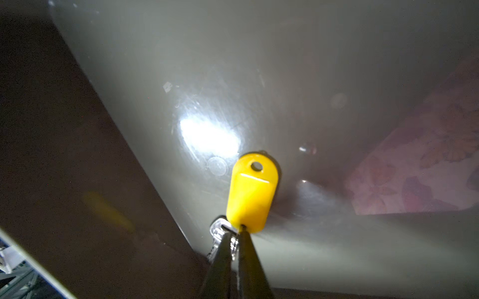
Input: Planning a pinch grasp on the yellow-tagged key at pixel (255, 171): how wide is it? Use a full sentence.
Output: The span of the yellow-tagged key at pixel (255, 171) from edge to edge is 2.2 centimeters.
